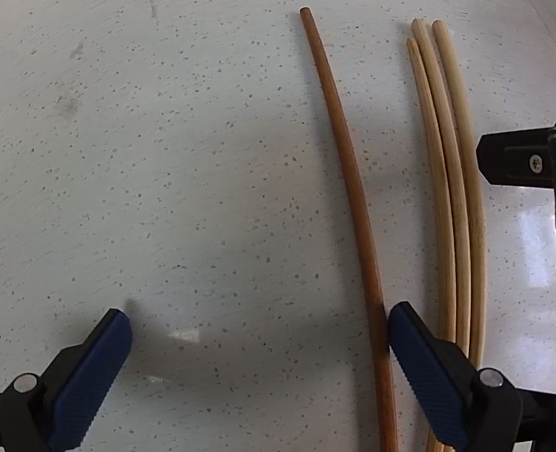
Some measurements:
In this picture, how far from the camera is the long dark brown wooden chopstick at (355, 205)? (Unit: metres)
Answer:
0.126 meters
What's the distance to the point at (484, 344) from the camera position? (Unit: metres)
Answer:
0.119 meters
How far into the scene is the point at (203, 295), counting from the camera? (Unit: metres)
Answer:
0.118 meters
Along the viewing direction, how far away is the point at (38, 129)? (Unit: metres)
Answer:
0.123 meters
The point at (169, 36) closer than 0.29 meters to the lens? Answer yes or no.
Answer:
yes
